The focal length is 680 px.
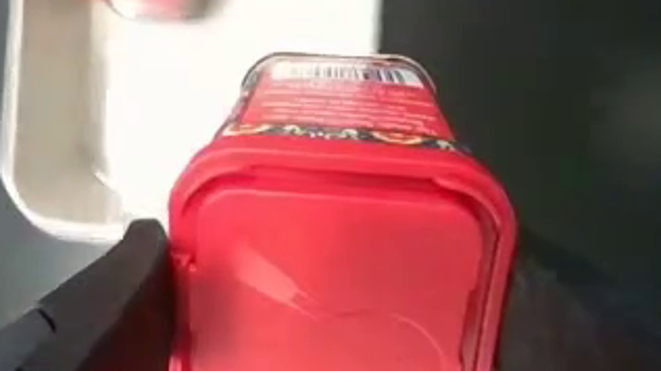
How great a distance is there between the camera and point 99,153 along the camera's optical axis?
0.306 meters

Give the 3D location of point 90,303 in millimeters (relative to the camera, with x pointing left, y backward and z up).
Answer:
(27, -74, -13)

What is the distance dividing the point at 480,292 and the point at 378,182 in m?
0.020

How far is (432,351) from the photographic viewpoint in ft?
0.306

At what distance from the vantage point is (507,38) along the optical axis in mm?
334

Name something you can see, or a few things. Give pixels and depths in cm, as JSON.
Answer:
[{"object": "red blocky spice container", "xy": [332, 303], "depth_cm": 9.0}]

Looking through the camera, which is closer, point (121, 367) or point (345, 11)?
point (121, 367)

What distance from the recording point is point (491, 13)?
333 mm

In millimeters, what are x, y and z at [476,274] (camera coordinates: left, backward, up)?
(-18, -90, -11)

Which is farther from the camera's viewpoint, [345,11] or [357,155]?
[345,11]

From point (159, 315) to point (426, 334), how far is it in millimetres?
35

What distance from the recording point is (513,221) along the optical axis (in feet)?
0.293

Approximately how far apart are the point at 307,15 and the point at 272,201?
248 millimetres

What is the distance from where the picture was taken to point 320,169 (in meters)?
0.084

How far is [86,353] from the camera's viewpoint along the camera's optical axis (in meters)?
0.064

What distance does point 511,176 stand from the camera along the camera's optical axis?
0.340 meters

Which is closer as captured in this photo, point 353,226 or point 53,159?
point 353,226

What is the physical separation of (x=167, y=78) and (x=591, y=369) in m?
0.265
